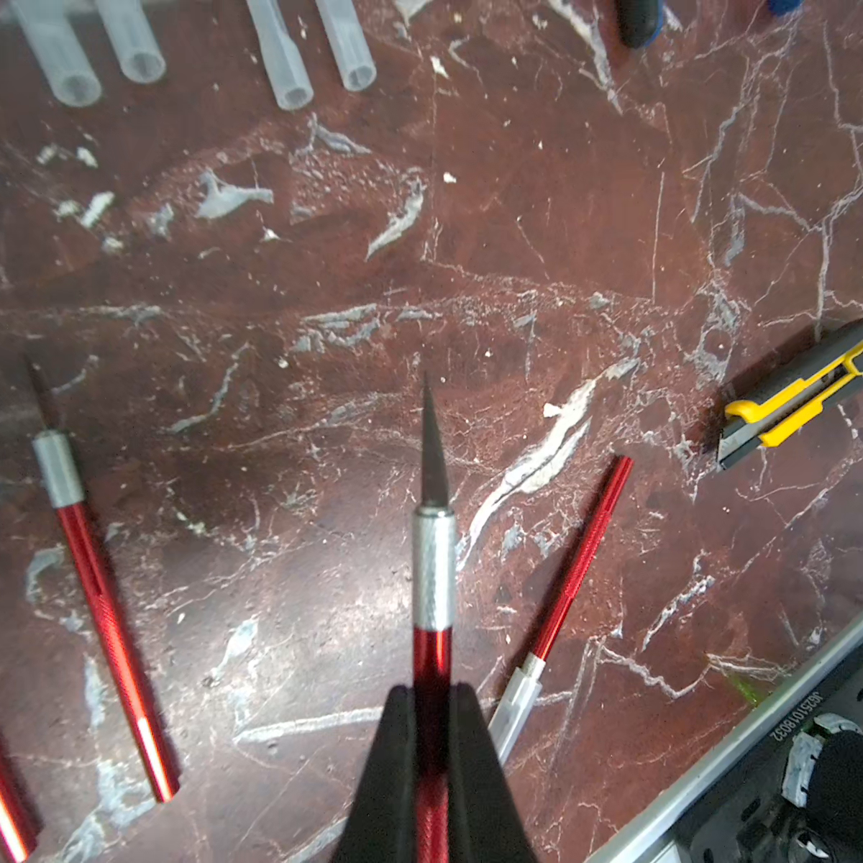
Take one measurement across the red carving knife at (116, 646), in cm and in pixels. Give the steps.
Real size: about 12.1 cm
Edges: (40, 414), (167, 801)
Size in pixels = sqrt((167 - 40)^2 + (801 - 414)^2) = 407 px
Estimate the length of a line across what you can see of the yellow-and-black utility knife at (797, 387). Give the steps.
Real size: about 3.3 cm
Edges: (783, 367), (817, 416)
Size in pixels = sqrt((817 - 783)^2 + (416 - 367)^2) = 60 px
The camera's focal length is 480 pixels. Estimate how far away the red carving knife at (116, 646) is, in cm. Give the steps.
Depth = focal length * real size / size in pixels = 480 * 12.1 / 407 = 14.3 cm
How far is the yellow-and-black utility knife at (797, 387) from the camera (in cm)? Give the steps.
Depth = focal length * real size / size in pixels = 480 * 3.3 / 60 = 26.4 cm
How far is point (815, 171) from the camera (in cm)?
28.6
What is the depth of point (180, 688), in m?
0.161
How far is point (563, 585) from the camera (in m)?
0.216
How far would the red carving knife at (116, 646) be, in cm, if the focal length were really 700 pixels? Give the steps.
Depth = focal length * real size / size in pixels = 700 * 12.1 / 407 = 20.8 cm
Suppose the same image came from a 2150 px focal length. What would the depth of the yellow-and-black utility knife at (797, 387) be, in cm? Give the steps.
Depth = focal length * real size / size in pixels = 2150 * 3.3 / 60 = 118.2 cm
